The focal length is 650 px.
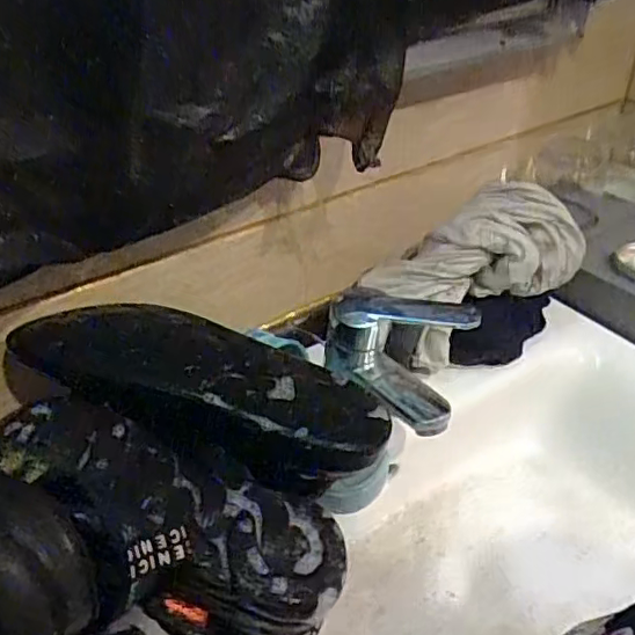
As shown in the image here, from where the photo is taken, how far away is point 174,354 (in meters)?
0.447

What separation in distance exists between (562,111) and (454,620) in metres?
0.602

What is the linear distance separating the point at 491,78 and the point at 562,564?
0.451m

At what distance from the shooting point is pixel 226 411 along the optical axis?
0.404 meters

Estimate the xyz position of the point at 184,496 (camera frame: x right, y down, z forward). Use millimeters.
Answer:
(-77, 103, 380)

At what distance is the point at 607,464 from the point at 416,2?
0.417 m

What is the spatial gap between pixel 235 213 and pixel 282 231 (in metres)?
0.056

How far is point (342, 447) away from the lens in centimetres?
39.1

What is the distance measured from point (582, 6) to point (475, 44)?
154 mm

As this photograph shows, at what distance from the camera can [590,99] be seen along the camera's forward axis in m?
0.799

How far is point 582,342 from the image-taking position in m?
0.621

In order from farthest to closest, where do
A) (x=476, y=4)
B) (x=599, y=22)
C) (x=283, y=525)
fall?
(x=599, y=22) > (x=476, y=4) > (x=283, y=525)

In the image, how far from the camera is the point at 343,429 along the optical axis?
401 millimetres

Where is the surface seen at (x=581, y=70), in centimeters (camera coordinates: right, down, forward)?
(30.3, -28.4, 74.3)

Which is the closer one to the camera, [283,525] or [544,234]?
[283,525]

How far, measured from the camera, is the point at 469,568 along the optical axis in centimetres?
52.6

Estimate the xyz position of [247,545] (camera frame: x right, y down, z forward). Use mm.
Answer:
(-38, 123, 357)

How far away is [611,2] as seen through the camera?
660 mm

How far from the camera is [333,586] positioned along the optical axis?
0.354 m

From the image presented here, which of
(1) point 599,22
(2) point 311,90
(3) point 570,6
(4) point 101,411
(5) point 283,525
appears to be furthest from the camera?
(1) point 599,22

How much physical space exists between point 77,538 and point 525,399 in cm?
39.7

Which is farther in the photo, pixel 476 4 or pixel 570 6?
pixel 570 6

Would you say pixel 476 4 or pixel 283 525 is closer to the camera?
pixel 283 525
